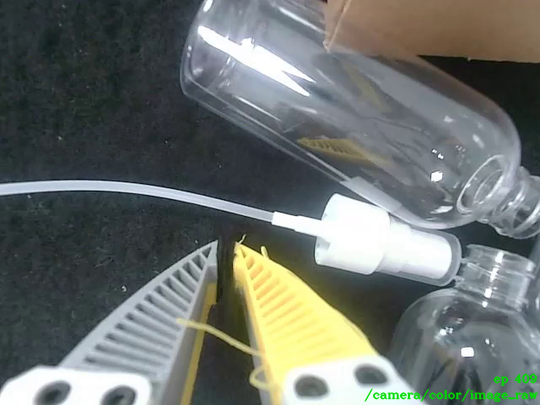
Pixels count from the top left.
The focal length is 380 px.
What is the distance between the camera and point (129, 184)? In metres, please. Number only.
0.136
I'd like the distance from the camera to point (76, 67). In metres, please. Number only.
0.139
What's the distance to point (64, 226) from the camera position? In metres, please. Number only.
0.135
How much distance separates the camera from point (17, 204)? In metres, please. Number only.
0.136
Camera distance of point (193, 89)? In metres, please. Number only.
0.135
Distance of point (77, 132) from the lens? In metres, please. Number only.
0.137
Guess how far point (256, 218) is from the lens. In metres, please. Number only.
0.136
